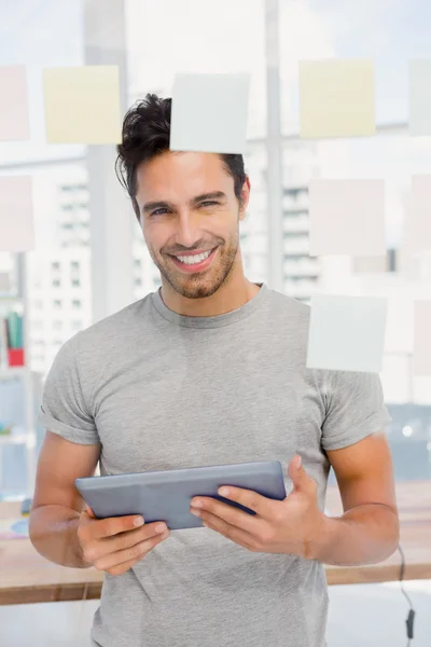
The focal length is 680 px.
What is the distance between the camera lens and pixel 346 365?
84 centimetres

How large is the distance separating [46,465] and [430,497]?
536 mm

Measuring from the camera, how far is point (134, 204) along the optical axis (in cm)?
83

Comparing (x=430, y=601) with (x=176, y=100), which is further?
(x=430, y=601)

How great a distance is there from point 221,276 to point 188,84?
9.2 inches

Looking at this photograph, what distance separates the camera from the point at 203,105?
2.65 ft

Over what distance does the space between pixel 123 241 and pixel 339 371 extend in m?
0.32

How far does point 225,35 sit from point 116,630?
77cm

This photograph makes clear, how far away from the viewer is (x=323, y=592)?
3.01ft

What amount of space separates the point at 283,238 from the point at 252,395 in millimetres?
206

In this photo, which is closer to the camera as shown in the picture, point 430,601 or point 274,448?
point 274,448

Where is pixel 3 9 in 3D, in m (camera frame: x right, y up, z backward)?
(-0.27, 0.40, -0.87)

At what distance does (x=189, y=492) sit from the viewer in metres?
0.72

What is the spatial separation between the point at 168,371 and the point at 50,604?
40 centimetres

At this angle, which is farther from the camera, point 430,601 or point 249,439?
point 430,601

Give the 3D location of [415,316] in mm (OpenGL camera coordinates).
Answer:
(263, 9, -902)

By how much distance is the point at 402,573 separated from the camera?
99 centimetres

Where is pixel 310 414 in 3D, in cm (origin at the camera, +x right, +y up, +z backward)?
(12, -11, -84)

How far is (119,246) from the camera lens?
87 centimetres

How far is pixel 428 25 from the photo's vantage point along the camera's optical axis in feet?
2.93

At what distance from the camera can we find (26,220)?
87 centimetres
